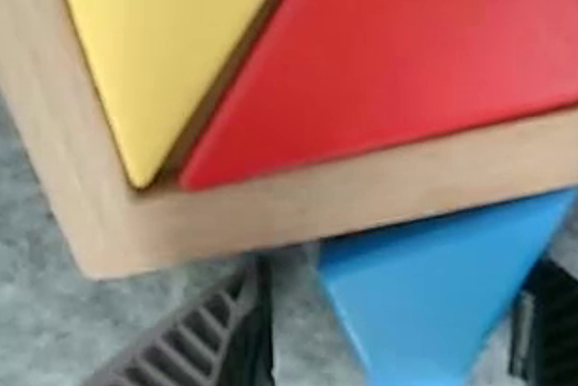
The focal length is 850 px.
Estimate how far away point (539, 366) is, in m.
0.103
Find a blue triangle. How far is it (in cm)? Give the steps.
Location: (422, 290)
Opposite edges: (344, 238), (493, 326)
Apparent size = √((493 − 344)² + (326 − 238)²) = 173 px
Physical size ≈ 2.4 cm
Distance = focal length × physical size ÷ apparent size = 850 × 2.4 ÷ 173 = 11.8 cm
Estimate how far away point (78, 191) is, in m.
0.106
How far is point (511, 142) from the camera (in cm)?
10.5
